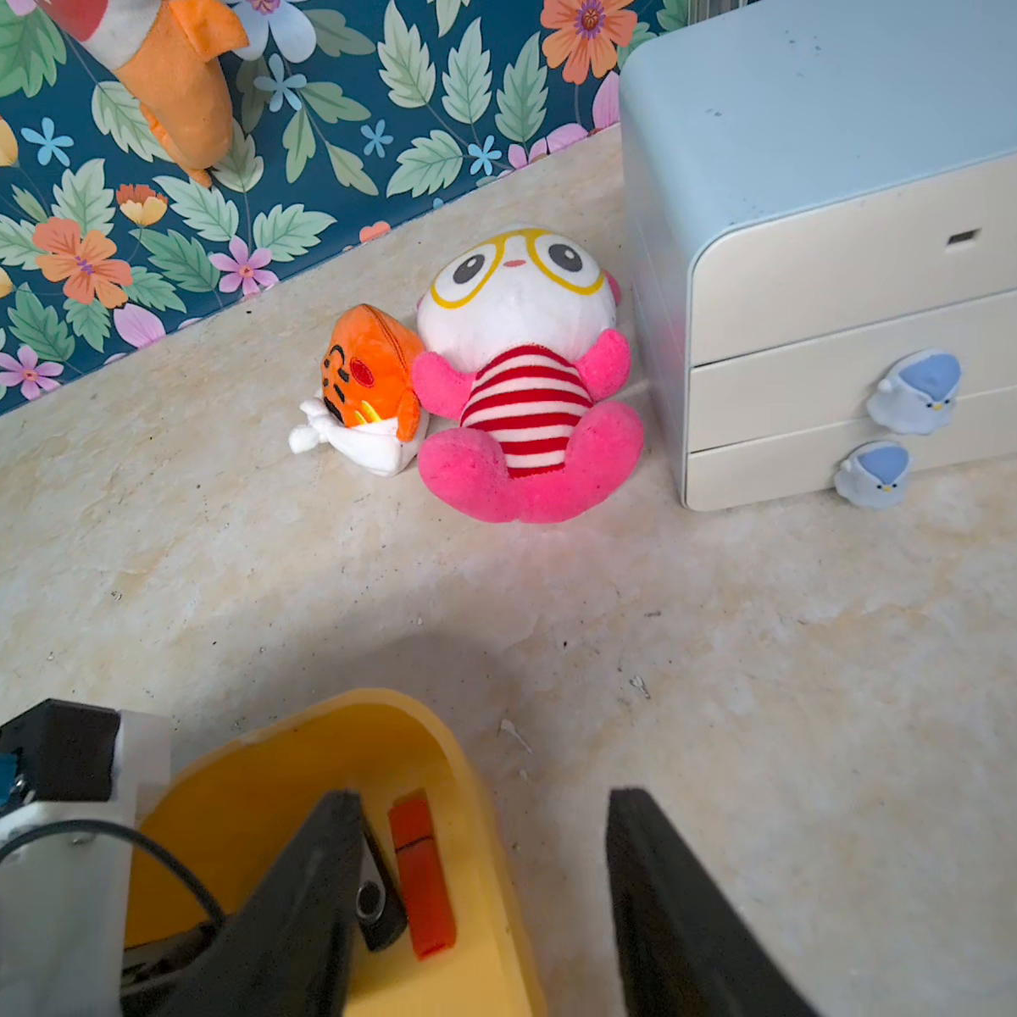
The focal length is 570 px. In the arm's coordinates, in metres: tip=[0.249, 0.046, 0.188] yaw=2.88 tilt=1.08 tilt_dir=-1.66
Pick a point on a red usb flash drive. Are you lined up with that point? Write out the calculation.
Red usb flash drive: at (431, 919)
Going straight down, the gripper lands at: (591, 874)
Offset right in the picture ≈ -0.067 m
Offset up in the picture ≈ -0.015 m
Picture right, in the arm's axes = (cos(yaw), sin(yaw)) = (cos(2.88), sin(2.88)) = (-0.966, 0.259)
Picture up, in the arm's axes = (-sin(yaw), cos(yaw)) = (-0.259, -0.966)
Move = offset right × picture right + offset up × picture up = -0.067 × (-0.966, 0.259) + (-0.015) × (-0.259, -0.966) = (0.069, -0.003) m
Target = tip + move = (0.249, 0.046) + (0.069, -0.003) = (0.318, 0.043) m
Distance to move = √(0.069² + (-0.003)²) = 0.069 m
Lined up (within 0.02 m)? 0.069 ≥ 0.02, so no
